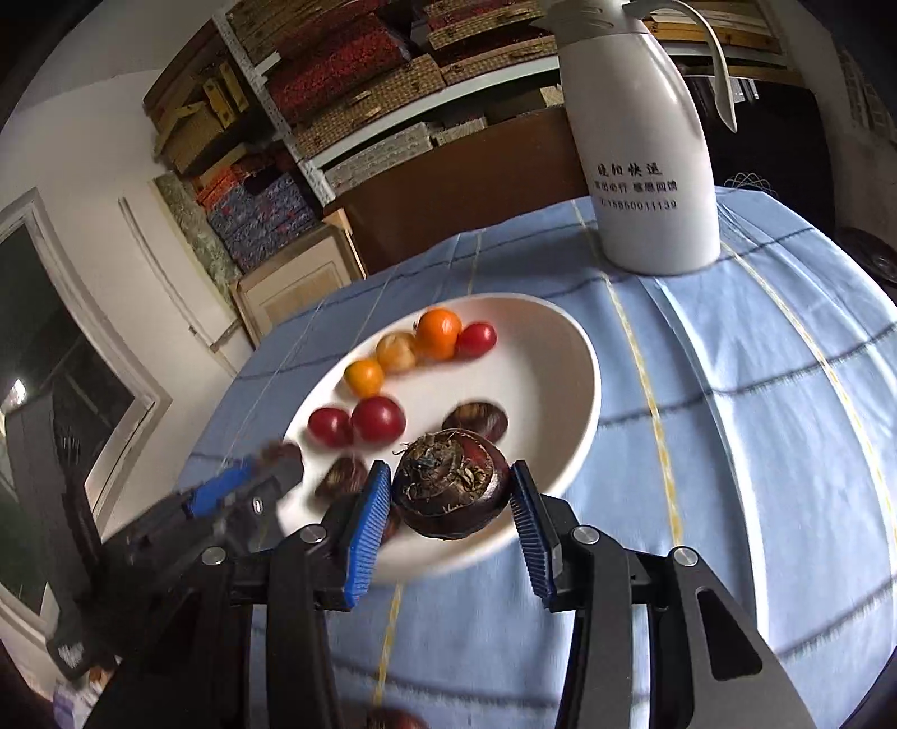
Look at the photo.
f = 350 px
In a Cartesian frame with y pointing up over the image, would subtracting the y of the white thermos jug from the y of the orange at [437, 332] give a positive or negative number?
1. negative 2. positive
1. negative
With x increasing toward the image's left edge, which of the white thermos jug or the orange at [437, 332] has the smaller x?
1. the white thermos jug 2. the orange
1. the white thermos jug
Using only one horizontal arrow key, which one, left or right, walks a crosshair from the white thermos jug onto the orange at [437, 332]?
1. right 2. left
2. left
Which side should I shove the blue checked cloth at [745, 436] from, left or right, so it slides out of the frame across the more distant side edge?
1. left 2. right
2. right
